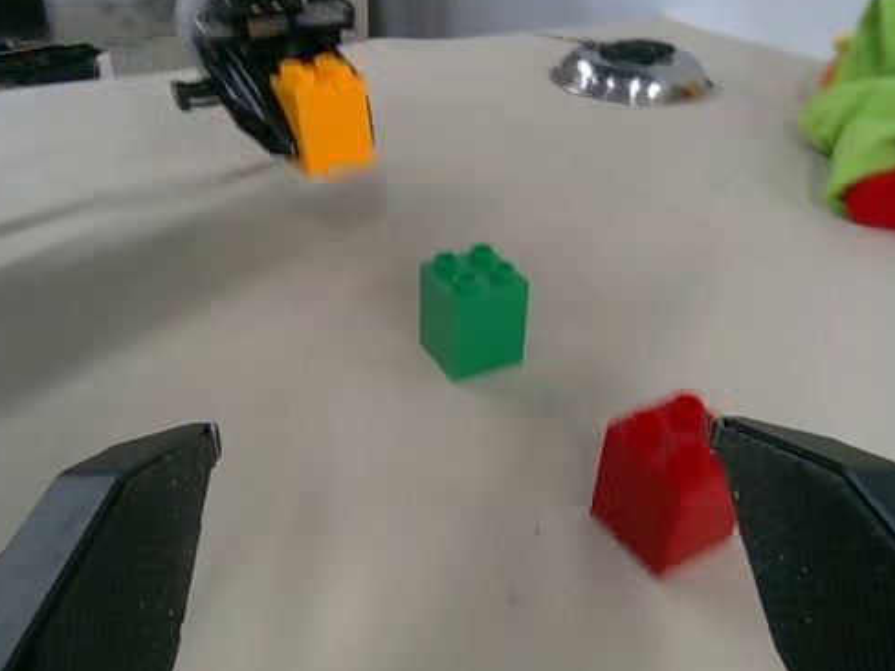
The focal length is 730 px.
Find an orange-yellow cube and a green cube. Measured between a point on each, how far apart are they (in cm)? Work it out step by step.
Orange-yellow cube: at (321, 94), depth ~ 33.3 cm
Green cube: at (475, 296), depth ~ 26.7 cm
Offset across the image ~ 12.2 cm
Depth offset = 33.3 - 26.7 = 6.6 cm
Distance = sqrt(offset across the image**2 + depth offset**2) = sqrt(12.2**2 + 6.6**2) = 13.9 cm
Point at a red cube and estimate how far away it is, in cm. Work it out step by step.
Position in the image: (662, 497)
Edges: (631, 414), (689, 557)
Apparent size = sqrt((689 - 631)**2 + (557 - 414)**2) = 154 px
True size ~ 4.5 cm
Depth = focal length * true size / apparent size = 730 * 4.5 / 154 = 21.3 cm
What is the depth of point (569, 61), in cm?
64.0
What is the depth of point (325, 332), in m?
0.311
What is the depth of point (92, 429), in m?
0.261
